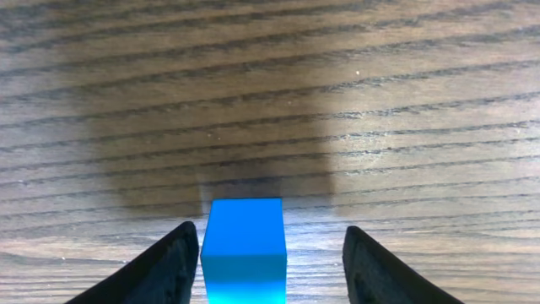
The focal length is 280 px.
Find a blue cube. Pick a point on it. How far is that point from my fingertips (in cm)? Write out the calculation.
Where the fingertips would meet: at (269, 240), depth ≈ 9.9 cm
Blue cube: at (244, 249), depth ≈ 8.1 cm
Forward = object depth - fingertip depth = 8.1 - 9.9 = -1.8 cm
Right of the fingertips ≈ -0.8 cm
Down from the fingertips ≈ -0.3 cm
Distance = sqrt(forward^2 + right^2 + down^2) = sqrt((-1.8)^2 + (-0.8)^2 + (-0.3)^2) = 2.0 cm
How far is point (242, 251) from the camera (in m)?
0.08
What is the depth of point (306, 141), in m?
0.10
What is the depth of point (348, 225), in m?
0.11
